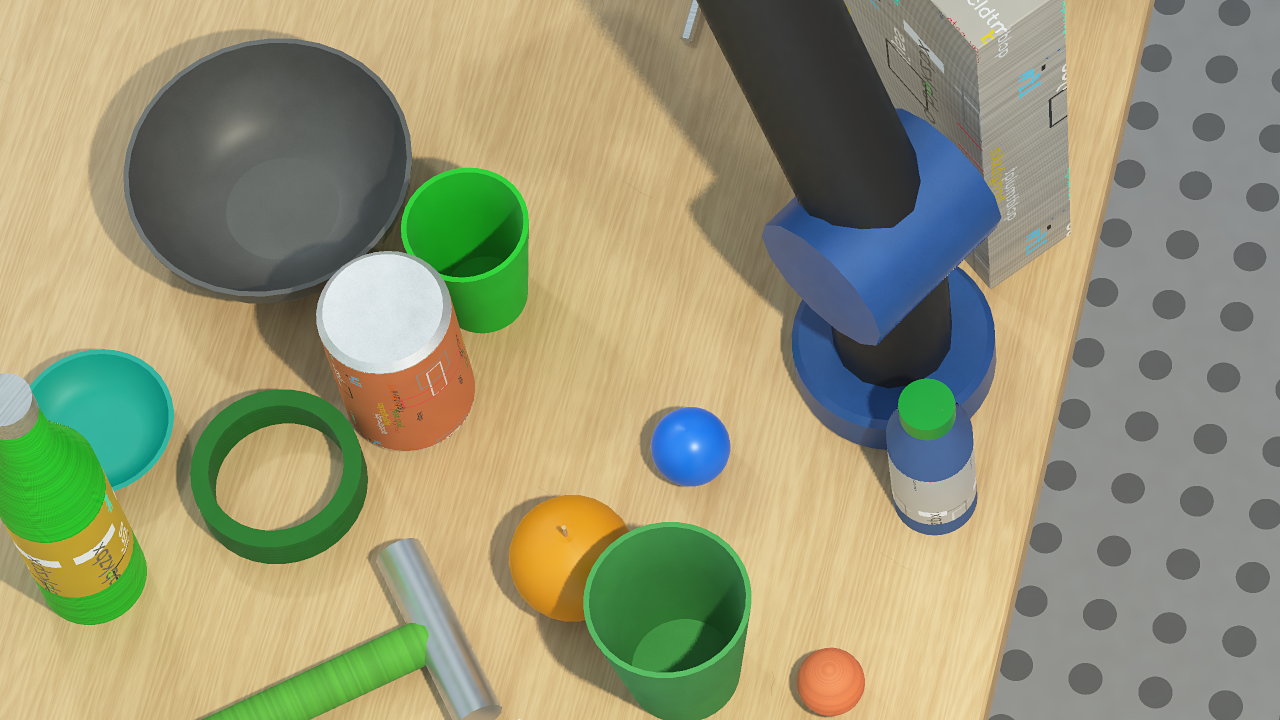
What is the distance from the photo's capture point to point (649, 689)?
2441mm

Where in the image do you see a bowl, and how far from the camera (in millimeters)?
(268, 169), 2674 millimeters

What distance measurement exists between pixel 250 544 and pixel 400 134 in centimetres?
25.5

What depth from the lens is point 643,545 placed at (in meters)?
2.459

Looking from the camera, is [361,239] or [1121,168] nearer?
[361,239]

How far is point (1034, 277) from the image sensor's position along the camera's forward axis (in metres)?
2.602

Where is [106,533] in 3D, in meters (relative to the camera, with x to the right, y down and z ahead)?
(-0.286, 0.093, 2.488)

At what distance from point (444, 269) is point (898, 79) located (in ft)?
0.964

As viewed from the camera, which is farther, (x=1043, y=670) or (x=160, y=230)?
(x=1043, y=670)

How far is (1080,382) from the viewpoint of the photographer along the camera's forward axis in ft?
11.803

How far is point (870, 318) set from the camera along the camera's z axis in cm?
240.5

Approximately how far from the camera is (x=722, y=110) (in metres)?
2.667

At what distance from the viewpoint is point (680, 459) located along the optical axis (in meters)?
2.532

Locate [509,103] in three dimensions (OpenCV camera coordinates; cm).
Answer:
(-7.6, -14.8, 268.2)

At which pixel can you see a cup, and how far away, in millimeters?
[473, 243], 2624 millimeters

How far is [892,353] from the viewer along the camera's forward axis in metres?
2.503

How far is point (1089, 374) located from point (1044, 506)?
11.7 centimetres

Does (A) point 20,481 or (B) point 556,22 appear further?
(B) point 556,22

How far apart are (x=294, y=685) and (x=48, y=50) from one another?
0.449 meters
